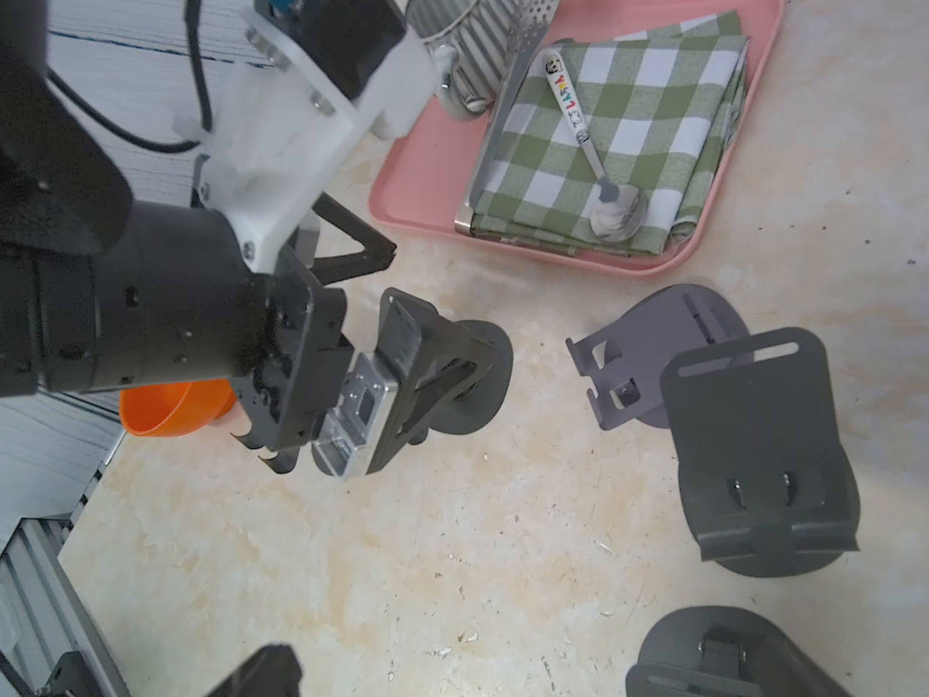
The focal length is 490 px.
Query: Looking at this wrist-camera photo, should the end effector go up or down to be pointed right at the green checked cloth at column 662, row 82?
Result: Up
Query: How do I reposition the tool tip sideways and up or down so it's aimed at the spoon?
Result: 5.5 centimetres to the right, 3.2 centimetres up
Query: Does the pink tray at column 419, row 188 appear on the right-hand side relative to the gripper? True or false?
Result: False
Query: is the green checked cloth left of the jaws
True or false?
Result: False
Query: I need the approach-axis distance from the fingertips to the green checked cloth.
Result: 33.0 centimetres
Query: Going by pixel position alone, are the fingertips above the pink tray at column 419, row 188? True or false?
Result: False
